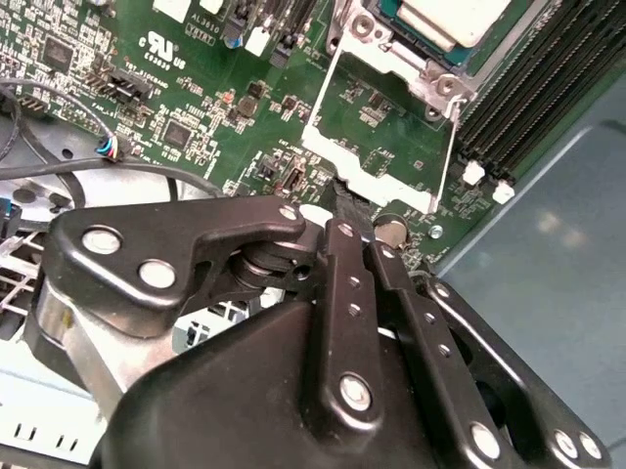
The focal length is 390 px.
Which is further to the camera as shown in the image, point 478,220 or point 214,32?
point 478,220

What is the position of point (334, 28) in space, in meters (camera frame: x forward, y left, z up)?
(0.163, -0.010, 0.086)

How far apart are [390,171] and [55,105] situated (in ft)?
0.542

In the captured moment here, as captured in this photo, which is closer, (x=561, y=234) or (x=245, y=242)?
(x=245, y=242)

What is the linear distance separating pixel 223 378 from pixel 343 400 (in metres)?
0.019

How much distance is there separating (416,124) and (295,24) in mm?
72

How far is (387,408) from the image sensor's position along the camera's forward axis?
2.81 inches

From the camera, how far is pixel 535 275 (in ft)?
0.569

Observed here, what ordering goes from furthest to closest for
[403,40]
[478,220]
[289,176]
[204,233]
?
[478,220]
[289,176]
[403,40]
[204,233]

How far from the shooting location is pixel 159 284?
0.219 feet

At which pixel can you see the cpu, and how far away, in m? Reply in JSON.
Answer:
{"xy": [446, 18], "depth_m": 0.155}

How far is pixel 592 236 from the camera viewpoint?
158mm

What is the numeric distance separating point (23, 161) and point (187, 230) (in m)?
0.158

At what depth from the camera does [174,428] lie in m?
0.050

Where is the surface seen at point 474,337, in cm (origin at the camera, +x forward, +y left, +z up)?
(10.5, -4.5, -2.9)

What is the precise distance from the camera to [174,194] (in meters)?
0.211

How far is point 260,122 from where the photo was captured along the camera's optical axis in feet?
0.611

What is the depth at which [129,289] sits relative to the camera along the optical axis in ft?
0.207
